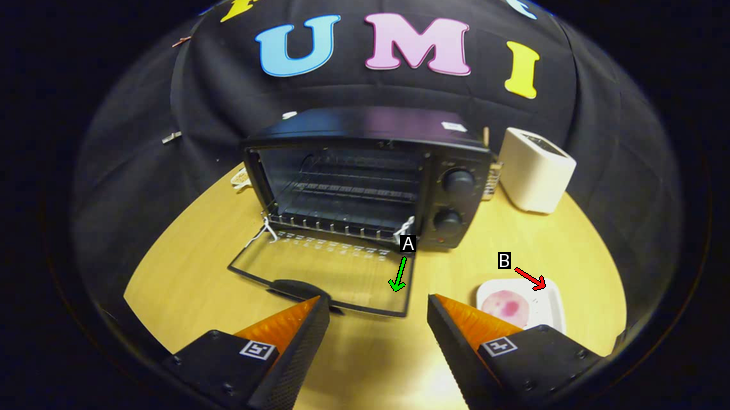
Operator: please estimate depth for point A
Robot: 26.4 cm from the camera.
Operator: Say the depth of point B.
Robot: Approximately 21.9 cm.
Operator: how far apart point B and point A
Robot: Approximately 25.1 cm.
